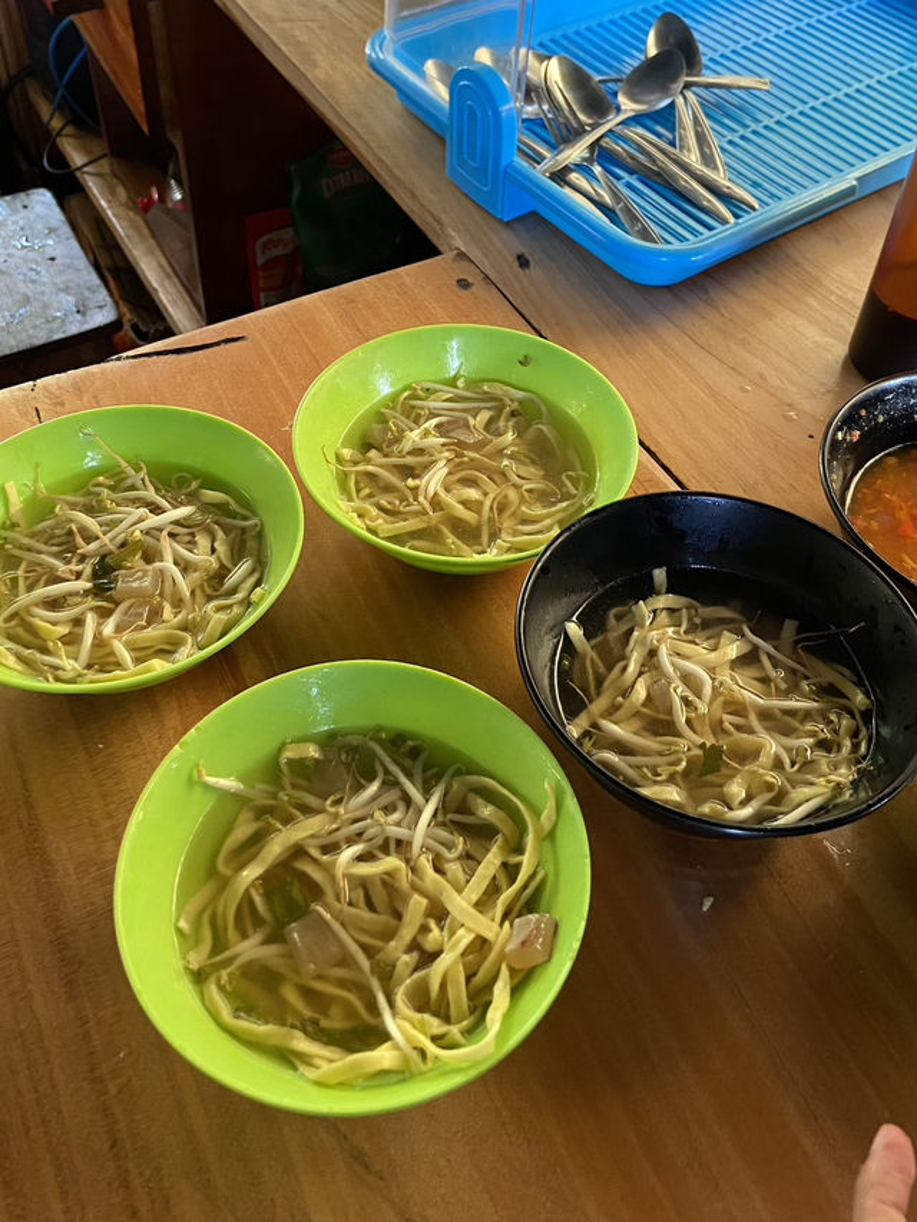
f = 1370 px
> In the real world, how wide is the bowl with yellow noodles located at column 351, row 888? I need it in cm. Answer in JSON.
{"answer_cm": 16.0}
> narrower than 40 centimeters, the green plastic bowl located at column 205, row 821? Answer in JSON.
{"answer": true}
> need distance the bowl with yellow noodles located at column 351, row 888 to the metal spoon located at column 646, row 143
I need it in cm. Answer in JSON.
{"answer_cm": 49.7}
